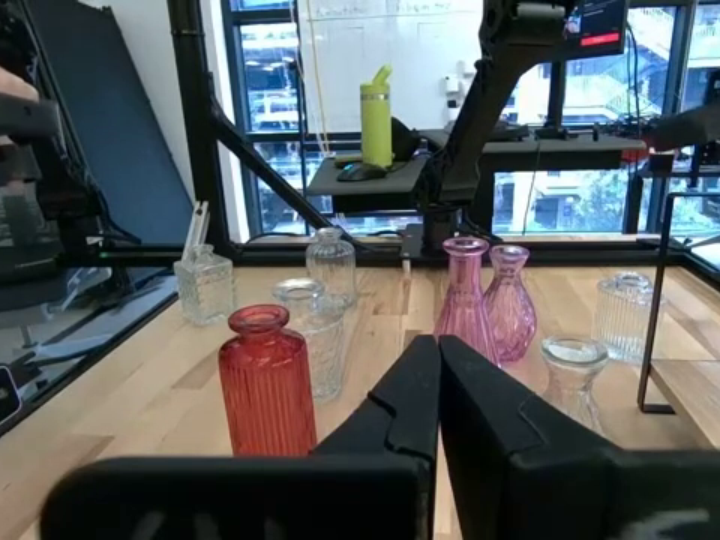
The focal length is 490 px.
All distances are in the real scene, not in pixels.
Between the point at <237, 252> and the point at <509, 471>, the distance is 79.8 centimeters.
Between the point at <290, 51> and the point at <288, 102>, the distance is 33.4 centimeters.
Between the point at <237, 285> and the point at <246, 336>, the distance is 46.9 centimeters.
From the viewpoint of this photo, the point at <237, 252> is 82.2 centimeters away.
